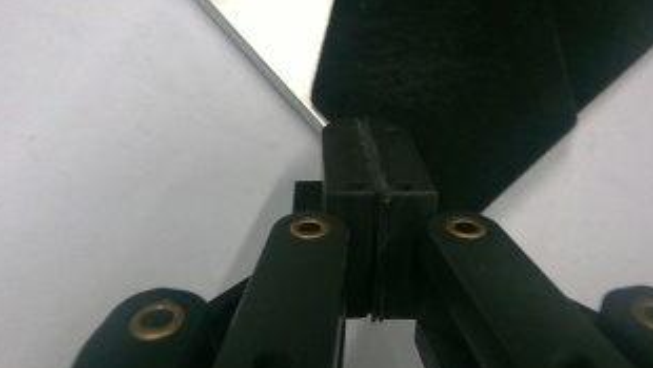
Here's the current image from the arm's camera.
Question: From this vantage point, how far off is the spot at pixel (x=255, y=293), in cm? Tell me briefly.
Answer: Its depth is about 6.1 cm.

Question: What distance is the spot at pixel (x=468, y=305) from the camera at, in cm? Tell me briefly.
Answer: The camera is 6.1 cm from the spot at pixel (x=468, y=305).

Question: between the spot at pixel (x=249, y=169) and the spot at pixel (x=295, y=339) which is further from camera
Tell me briefly.
Answer: Farther: the spot at pixel (x=249, y=169)

Question: How far is the spot at pixel (x=287, y=85) from where the picture was taken, in cm? Tell me briefly.
Answer: Depth: 12.1 cm.

Question: How far away from the viewer does the spot at pixel (x=413, y=101) sit, in cm? Tell me briefly.
Answer: About 11.2 cm from the camera.

Question: What is the depth value of the spot at pixel (x=190, y=123), in cm? Tell me briefly.
Answer: It's about 11.6 cm away.

Question: Estimate the distance that separates the spot at pixel (x=255, y=293) and the spot at pixel (x=468, y=305). Report lengths in cm. Tell me briefly.
Answer: Close to 2.8 cm.

